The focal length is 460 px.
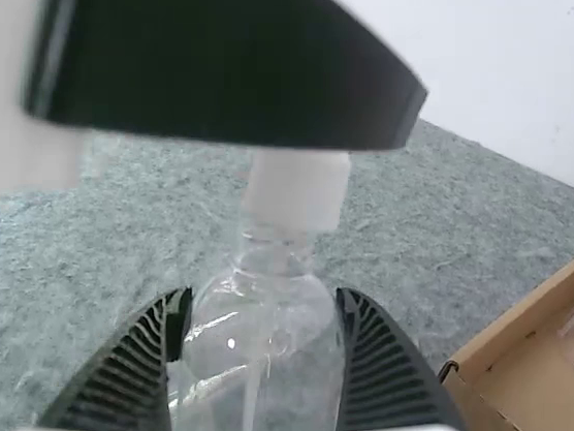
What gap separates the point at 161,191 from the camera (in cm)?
31.3

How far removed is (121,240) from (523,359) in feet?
0.79

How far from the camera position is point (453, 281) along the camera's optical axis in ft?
0.96

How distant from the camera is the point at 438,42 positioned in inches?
17.54

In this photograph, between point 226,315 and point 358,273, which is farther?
point 358,273

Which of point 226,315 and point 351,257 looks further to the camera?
point 351,257

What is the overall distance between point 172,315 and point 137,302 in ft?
0.49

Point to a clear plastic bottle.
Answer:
(252, 355)

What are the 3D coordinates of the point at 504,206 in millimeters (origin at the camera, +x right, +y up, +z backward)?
(166, 7, -358)

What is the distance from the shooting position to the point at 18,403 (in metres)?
0.21

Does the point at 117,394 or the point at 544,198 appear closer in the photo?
the point at 117,394

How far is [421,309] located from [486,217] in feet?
0.37

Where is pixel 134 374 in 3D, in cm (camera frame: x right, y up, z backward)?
(-3.0, -3.1, -9.1)

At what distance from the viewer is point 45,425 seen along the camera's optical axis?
0.247 feet

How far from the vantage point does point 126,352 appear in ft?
0.31

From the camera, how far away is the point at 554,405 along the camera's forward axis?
24.5 cm

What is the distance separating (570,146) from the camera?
0.41 meters

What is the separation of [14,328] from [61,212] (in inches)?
3.26
